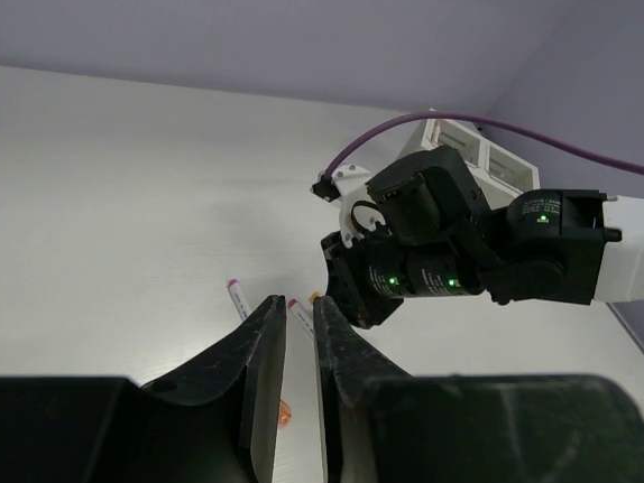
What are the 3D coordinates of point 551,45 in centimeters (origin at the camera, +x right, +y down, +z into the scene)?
(45.2, -38.7, 87.7)

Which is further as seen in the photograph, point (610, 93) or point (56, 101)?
point (610, 93)

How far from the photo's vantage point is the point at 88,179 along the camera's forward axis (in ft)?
1.639

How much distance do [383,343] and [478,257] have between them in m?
0.228

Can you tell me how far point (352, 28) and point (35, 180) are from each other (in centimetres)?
52.0

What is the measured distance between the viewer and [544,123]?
2.942ft

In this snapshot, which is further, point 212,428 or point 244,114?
point 244,114

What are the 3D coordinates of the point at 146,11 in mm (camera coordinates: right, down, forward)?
(-234, -306, 586)

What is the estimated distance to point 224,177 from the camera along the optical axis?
58.6 centimetres

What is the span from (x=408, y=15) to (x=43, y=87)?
1.840ft

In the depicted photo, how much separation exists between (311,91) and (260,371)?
764 millimetres

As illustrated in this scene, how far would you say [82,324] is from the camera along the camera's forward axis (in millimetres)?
398

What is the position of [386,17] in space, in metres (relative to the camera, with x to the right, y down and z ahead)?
(0.105, -0.365, 0.724)

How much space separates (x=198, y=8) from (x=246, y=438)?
660 millimetres

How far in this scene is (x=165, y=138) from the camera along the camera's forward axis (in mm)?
589

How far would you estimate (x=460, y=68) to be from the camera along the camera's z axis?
87.7cm

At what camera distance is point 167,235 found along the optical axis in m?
0.494

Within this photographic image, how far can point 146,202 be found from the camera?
0.511 metres

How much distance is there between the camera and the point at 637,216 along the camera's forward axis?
29.5cm

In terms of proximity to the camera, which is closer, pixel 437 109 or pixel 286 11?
pixel 286 11

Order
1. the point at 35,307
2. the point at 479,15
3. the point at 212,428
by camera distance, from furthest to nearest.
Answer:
the point at 479,15 → the point at 35,307 → the point at 212,428

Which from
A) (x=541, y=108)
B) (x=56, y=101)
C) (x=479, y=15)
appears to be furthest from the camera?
(x=541, y=108)

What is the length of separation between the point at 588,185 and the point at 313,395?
0.690 metres
